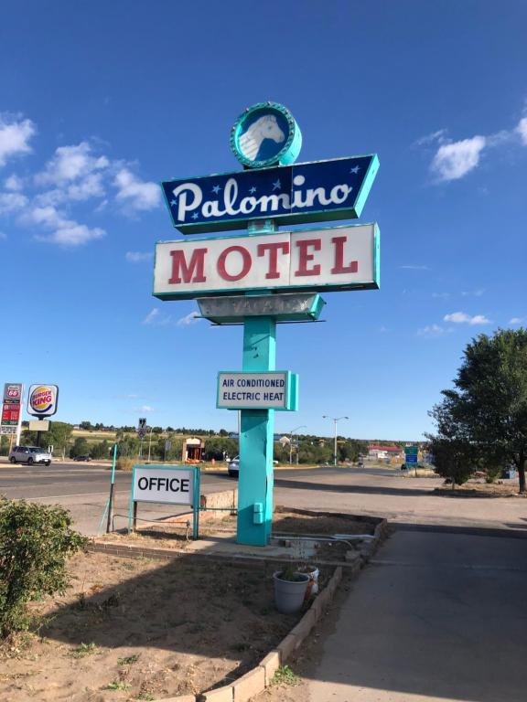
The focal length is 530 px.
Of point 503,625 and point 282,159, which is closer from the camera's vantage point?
point 503,625

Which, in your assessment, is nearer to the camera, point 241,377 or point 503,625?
point 503,625

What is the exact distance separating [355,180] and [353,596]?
7.48m

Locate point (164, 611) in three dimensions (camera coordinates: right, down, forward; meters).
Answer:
(-1.19, 3.12, 6.29)

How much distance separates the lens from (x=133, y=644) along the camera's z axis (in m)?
5.27

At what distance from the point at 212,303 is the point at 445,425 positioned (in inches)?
905

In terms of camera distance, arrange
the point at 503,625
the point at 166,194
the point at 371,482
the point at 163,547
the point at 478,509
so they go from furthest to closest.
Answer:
the point at 371,482, the point at 478,509, the point at 166,194, the point at 163,547, the point at 503,625

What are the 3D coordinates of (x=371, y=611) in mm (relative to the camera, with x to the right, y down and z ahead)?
(1374, 3327, 6730)

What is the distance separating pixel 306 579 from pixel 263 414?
4273mm

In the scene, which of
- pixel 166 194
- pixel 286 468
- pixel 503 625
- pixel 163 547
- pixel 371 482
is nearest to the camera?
pixel 503 625

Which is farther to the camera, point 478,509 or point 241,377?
point 478,509

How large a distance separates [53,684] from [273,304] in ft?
24.6

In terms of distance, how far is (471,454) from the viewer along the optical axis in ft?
95.2

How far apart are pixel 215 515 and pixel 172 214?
8.12m

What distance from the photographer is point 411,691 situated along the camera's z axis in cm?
453

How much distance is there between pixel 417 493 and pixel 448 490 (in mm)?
2157

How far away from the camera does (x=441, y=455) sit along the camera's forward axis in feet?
99.6

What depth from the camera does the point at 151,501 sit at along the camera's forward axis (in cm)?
1106

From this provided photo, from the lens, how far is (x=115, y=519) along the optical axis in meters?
14.0

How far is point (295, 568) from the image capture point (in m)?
8.25

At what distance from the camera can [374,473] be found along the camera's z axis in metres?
61.7

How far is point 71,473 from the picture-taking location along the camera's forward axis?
3347cm

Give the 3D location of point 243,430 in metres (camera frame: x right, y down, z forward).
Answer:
(-0.39, 1.60, 10.55)
